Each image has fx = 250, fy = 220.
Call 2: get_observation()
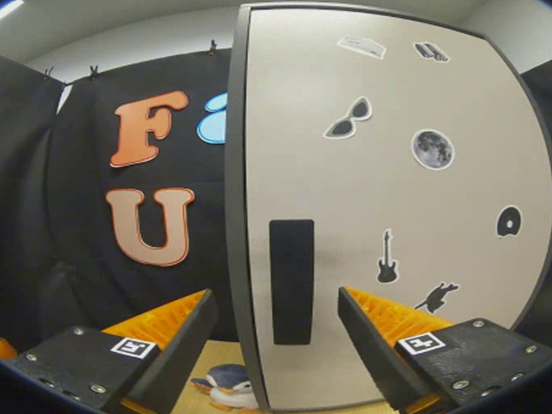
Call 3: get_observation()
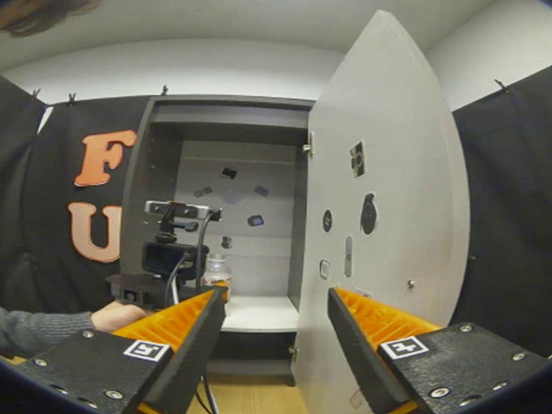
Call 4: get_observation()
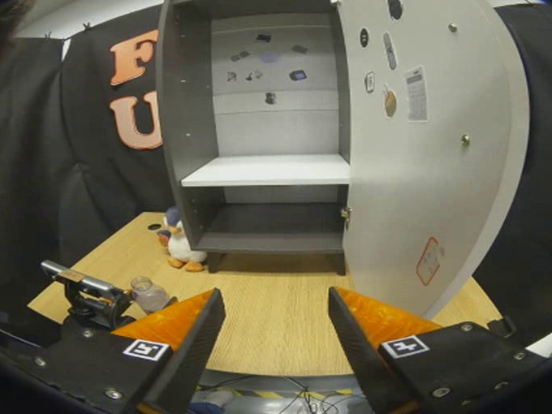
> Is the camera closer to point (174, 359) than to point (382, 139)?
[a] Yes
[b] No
[a]
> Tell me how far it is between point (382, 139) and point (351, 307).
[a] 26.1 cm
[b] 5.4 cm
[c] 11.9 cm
[a]
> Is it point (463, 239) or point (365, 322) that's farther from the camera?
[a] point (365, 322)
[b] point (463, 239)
[b]
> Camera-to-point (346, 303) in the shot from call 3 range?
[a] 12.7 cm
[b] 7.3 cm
[a]
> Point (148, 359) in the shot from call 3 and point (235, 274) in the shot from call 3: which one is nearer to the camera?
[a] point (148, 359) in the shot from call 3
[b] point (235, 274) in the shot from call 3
[a]
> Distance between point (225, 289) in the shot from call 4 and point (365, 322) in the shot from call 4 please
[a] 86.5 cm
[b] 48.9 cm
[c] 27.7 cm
[b]
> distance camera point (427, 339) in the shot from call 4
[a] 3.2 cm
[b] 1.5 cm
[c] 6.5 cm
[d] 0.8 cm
[c]
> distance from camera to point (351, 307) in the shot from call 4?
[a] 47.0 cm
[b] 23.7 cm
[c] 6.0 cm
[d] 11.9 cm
[d]
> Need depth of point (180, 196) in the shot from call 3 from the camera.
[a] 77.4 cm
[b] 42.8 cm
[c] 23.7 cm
[a]
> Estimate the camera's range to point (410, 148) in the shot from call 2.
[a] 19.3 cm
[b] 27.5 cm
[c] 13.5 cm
[a]
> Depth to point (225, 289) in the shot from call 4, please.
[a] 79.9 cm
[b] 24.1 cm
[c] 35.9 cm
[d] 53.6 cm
[d]
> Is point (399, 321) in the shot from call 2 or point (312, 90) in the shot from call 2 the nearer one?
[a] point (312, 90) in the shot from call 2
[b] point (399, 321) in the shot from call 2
[b]
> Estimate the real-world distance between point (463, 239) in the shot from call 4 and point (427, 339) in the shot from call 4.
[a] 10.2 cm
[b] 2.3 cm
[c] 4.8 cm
[a]
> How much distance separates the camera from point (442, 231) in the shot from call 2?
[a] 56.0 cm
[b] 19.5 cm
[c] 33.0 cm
[b]
